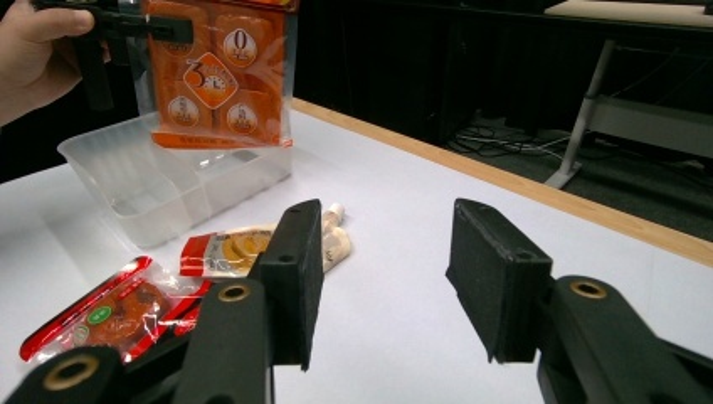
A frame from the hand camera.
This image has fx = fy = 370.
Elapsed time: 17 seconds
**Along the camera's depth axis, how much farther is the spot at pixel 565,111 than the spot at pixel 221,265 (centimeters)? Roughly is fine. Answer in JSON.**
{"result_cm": 166}

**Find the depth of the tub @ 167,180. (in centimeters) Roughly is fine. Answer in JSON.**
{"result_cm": 48}

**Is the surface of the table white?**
Yes, it is white.

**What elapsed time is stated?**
17 seconds

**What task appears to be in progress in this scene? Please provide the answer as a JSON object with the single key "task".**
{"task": "moving packaged items into or out of a clear plastic container"}

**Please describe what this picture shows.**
The picture shows a white table with packaged items and a clear plastic container, over which a hand-held gripper holds an orange package, while the black jaws of another gripper appear in the foreground.

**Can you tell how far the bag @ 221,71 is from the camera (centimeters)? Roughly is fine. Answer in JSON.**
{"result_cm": 41}

